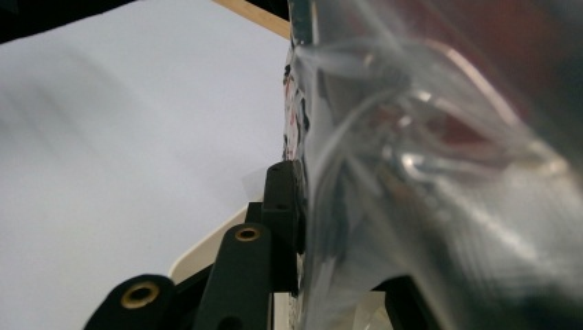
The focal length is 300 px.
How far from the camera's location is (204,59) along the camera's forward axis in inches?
18.99

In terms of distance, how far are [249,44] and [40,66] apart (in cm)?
32.4

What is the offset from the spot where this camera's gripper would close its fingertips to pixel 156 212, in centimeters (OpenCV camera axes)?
(-14.8, 4.2, 19.6)

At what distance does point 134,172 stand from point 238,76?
8.29 inches

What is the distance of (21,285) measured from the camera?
0.261 metres

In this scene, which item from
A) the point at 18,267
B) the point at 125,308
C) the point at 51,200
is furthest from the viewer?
the point at 51,200

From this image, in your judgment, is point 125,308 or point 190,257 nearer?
point 125,308

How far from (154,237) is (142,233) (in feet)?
0.046

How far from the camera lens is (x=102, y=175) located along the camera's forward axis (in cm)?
33.7

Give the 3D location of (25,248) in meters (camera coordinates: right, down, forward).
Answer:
(-0.252, 0.079, 0.281)

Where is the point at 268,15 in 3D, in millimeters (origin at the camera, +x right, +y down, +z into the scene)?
(-44, -296, 591)

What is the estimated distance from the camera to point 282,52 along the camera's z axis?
1.647ft

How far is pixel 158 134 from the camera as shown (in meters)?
0.378

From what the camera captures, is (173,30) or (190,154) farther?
(173,30)

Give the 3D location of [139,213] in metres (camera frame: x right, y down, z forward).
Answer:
(-0.156, 0.050, 0.307)

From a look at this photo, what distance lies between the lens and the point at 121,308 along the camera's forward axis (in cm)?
5.3

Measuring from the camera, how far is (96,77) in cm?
44.7

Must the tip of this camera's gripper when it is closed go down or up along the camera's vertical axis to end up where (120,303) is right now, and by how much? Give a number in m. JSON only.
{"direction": "down", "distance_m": 0.019}

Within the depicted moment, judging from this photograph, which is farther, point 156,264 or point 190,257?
point 156,264

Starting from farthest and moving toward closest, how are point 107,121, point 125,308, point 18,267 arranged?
point 107,121, point 18,267, point 125,308

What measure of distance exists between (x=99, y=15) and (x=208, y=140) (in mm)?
412

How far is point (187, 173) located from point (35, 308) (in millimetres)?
172

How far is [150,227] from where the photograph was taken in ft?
0.978

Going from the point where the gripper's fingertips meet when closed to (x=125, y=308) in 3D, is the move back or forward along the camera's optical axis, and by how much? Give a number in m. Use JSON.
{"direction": "back", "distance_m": 0.060}

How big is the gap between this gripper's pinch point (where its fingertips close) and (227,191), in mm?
227

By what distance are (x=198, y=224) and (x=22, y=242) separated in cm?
16.7

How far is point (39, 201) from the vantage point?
1.028ft
